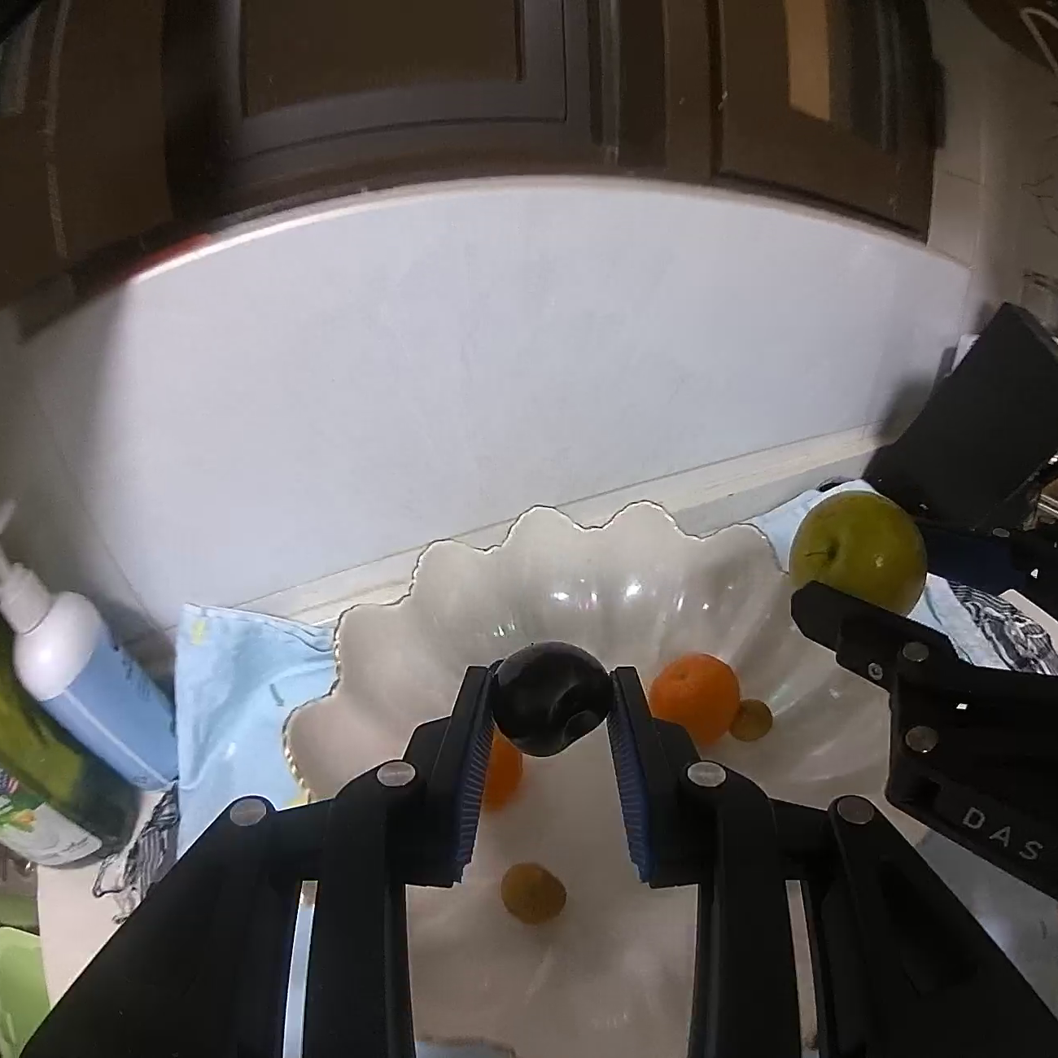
**Question:** Which way should the apple be pushed to move it toward the nearest side edge of the photo, left or right?
**Answer:** right

**Question:** Would lifting the apple straight up in the picture leave it on the right side of the image?
**Answer:** yes

